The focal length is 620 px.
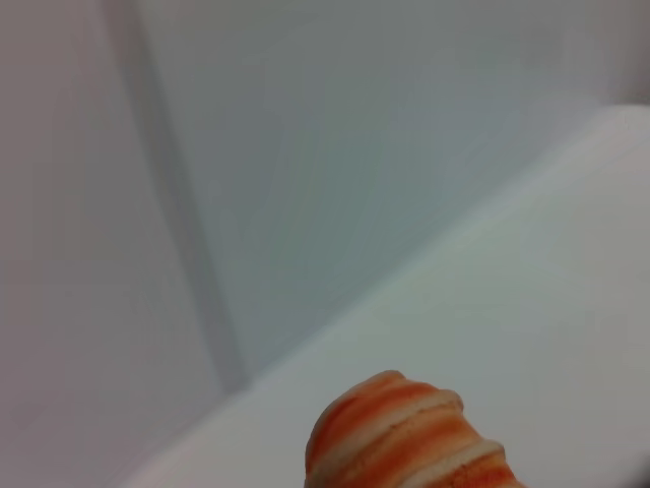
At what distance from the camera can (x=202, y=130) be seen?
37.7cm

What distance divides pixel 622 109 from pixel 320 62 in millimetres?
454

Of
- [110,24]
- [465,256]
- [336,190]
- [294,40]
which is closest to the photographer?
[110,24]

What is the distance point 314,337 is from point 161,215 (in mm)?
198

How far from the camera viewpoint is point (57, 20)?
0.992ft

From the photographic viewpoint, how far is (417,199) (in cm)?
54.0

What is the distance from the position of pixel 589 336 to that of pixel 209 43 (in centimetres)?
34.8

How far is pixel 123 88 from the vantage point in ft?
1.102

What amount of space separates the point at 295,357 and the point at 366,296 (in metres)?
0.084

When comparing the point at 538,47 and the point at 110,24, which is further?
the point at 538,47

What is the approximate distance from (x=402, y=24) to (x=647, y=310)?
0.287m

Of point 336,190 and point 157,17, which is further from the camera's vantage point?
point 336,190

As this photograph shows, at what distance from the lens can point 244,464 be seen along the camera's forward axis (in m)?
0.462

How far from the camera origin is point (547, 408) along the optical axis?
1.432 feet

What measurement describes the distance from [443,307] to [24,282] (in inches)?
13.07

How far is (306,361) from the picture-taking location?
1.719 feet

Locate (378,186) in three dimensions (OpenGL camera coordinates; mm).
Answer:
(49, 49, -500)

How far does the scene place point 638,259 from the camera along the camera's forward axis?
529mm

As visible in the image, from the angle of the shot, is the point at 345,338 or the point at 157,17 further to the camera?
the point at 345,338

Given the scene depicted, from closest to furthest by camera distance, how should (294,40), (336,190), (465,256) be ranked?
(294,40)
(336,190)
(465,256)

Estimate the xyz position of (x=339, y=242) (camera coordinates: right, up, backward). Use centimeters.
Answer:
(1.7, 0.3, -49.6)

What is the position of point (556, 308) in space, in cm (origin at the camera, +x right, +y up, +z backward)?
(19.3, -5.0, -50.6)

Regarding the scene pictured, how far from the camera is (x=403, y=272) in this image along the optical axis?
56.9 centimetres
